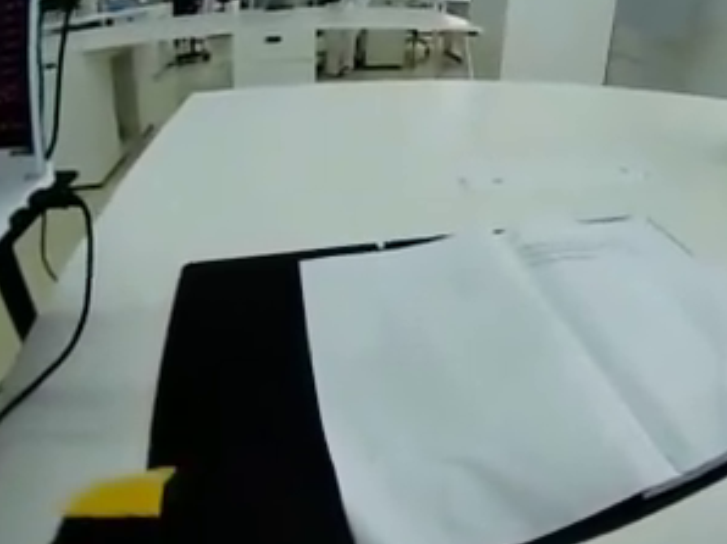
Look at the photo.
**Work out how far the surface at <157, 164> is from the camera's viewpoint. (Unit: centimetres)**
68 cm.

**Work out how far the surface at <315, 254> is from the camera's viewpoint. (Unit: centimetres)**
47 cm.

**Work out how far the surface at <137, 113> is from the camera's viewpoint. (Unit: centimetres)**
296 cm.

**Work out how far the surface at <274, 450> is from the camera's viewpoint. (Unit: centimetres)**
29 cm.

**Work out how far the surface at <562, 493> is from the camera's viewpoint. (Unit: centimetres)**
24 cm.

